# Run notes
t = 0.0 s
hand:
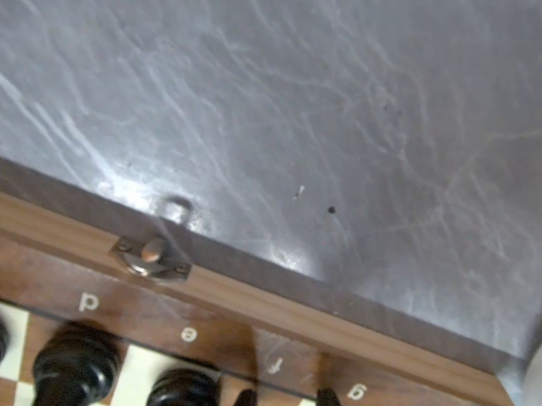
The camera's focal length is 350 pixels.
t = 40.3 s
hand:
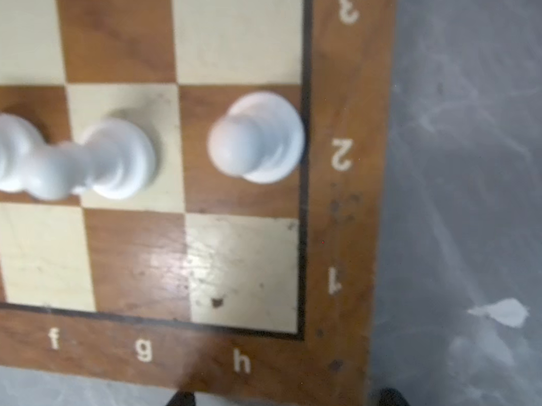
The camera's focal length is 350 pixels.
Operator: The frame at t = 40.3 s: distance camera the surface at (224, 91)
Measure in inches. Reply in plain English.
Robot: Close to 2.8 inches.
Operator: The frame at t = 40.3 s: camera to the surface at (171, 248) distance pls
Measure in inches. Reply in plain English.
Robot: It's about 3.2 inches away.
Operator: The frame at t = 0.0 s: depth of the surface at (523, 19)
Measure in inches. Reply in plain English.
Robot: That's 2.9 inches.
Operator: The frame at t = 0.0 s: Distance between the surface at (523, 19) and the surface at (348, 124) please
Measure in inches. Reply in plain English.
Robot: About 1.7 inches, straight-line.
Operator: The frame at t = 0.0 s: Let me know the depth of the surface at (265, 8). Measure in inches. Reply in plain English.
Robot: The depth is 2.9 inches.
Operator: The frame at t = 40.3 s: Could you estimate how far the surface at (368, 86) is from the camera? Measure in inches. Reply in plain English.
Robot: The depth is 2.6 inches.
